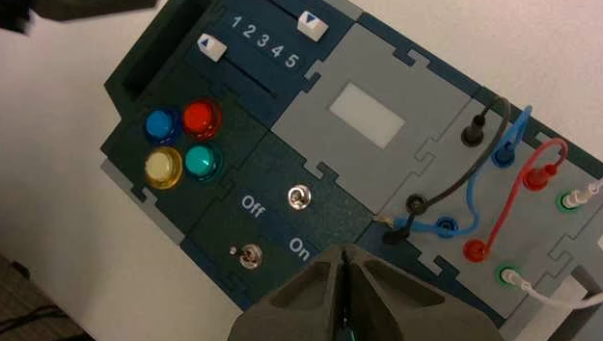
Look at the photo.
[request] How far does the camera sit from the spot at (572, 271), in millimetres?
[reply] 241
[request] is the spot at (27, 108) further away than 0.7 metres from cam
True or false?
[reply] false
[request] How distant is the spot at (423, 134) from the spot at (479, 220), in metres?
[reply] 0.07
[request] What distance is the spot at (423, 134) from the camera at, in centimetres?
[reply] 27
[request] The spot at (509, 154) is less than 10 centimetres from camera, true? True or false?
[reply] false
